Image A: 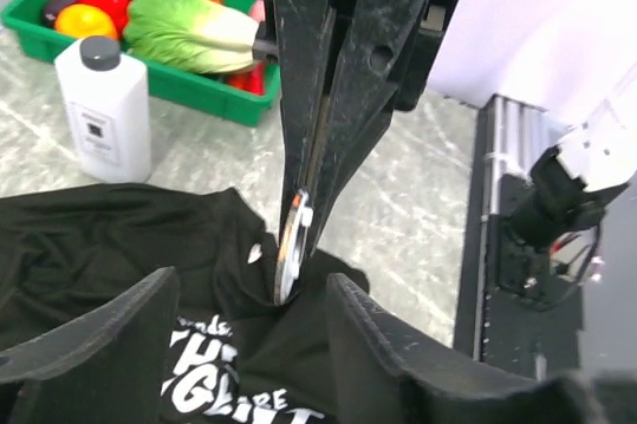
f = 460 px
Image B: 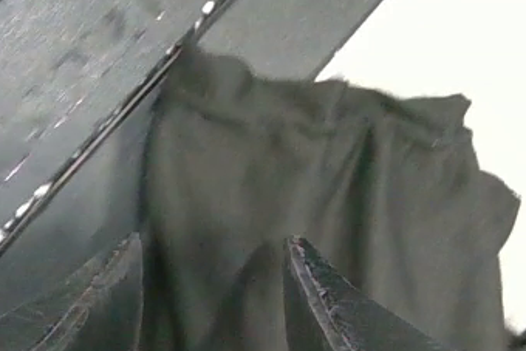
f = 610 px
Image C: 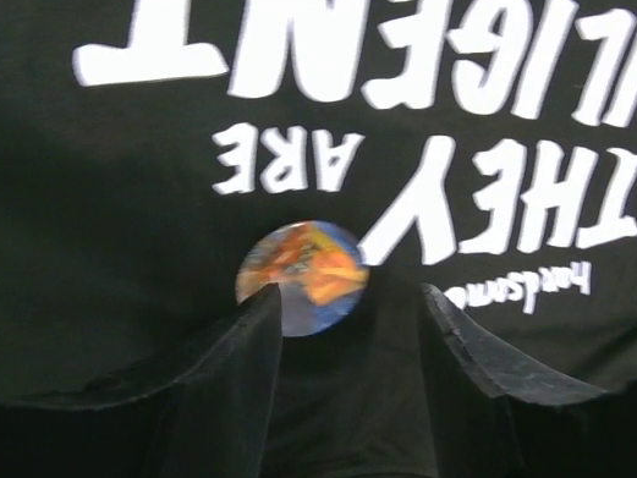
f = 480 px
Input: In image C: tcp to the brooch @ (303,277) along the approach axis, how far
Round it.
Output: 0.01 meters.
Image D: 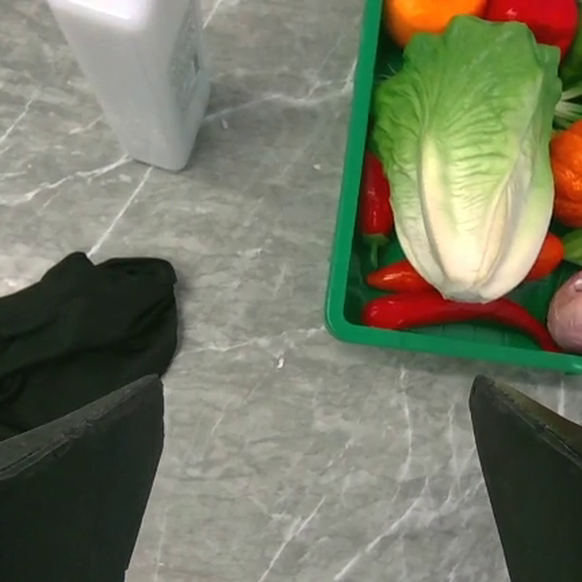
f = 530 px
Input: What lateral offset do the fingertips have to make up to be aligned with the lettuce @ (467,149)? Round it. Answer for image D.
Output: Right 0.08 meters.
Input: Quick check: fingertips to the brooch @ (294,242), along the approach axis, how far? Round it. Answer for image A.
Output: 0.02 meters.
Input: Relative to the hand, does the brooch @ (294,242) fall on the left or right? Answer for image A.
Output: Right.
